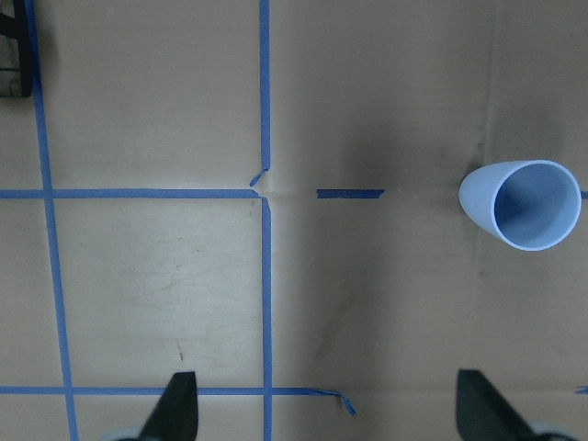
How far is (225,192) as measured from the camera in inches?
18.47

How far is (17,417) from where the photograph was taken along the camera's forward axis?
1.703ft

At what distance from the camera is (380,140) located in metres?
0.460

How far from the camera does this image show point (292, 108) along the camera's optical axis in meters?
0.453

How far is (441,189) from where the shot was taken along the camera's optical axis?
1.542 feet

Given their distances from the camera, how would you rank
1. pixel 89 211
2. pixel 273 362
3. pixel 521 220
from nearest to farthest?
pixel 521 220 < pixel 89 211 < pixel 273 362

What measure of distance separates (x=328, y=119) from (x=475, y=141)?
16.1 centimetres

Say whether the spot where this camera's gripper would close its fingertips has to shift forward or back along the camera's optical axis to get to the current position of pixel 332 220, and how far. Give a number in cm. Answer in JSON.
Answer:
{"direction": "forward", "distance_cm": 31.5}

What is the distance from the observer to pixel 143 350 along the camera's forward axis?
19.82 inches

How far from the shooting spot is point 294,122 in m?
0.456

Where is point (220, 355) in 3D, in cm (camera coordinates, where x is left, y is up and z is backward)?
(9.3, -16.1, -50.5)

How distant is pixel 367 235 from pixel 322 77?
0.585 feet

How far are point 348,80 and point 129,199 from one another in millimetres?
272

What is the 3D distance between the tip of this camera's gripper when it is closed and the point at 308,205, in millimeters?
321

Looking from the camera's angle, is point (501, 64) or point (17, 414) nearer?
point (501, 64)

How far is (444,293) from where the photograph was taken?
492 millimetres

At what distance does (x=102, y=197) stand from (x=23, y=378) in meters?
0.249

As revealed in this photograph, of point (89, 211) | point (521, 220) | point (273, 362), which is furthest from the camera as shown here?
point (273, 362)

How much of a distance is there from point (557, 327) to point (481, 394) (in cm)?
45.7

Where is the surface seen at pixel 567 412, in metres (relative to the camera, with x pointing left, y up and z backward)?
(-0.333, -0.239, -0.522)

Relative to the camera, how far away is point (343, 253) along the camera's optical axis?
48.3 cm

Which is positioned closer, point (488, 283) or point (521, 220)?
point (521, 220)

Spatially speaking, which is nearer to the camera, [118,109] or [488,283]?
[118,109]

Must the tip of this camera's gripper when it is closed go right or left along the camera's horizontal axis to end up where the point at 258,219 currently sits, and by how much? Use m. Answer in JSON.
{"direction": "left", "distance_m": 0.056}

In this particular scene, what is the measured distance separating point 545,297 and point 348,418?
275mm

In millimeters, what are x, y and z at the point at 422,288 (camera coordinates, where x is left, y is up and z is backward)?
(-143, -79, -491)

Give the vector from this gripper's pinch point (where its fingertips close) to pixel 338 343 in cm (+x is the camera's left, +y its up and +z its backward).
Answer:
(-3.6, -8.7, -34.2)
